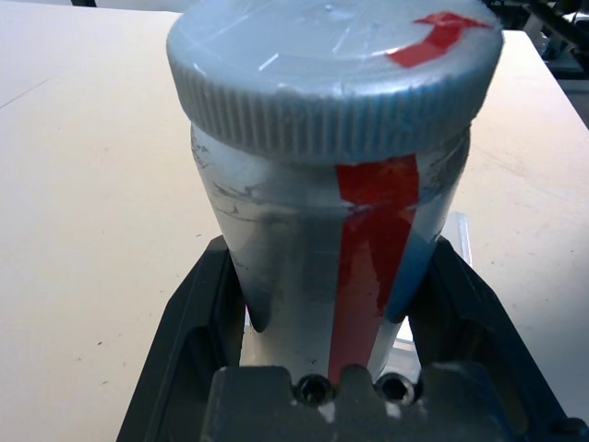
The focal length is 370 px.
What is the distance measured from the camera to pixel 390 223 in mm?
67

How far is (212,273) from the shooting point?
0.096 m

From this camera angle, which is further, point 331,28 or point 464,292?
point 464,292

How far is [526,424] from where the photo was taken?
0.062 metres

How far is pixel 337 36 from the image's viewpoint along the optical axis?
0.196 ft

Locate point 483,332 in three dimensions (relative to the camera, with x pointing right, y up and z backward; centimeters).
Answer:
(4.1, -2.4, -7.8)

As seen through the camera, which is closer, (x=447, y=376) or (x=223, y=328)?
(x=447, y=376)

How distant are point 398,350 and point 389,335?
9.9 cm

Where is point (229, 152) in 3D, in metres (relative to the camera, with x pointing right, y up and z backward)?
(-0.011, 0.012, -0.063)

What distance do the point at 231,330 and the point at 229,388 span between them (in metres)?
0.033

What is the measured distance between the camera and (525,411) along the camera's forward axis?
6.4 cm

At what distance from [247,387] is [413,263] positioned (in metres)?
0.044

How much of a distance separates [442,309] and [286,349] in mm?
42

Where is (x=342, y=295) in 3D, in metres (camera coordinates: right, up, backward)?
(0.010, -0.016, -0.080)

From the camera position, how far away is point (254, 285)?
0.287 feet

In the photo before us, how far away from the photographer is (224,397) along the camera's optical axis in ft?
0.199

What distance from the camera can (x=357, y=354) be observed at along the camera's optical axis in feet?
0.324

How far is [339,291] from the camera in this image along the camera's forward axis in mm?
78

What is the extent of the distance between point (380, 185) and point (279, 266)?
28mm

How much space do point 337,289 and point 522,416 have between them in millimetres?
40

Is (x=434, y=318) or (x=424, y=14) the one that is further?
(x=434, y=318)
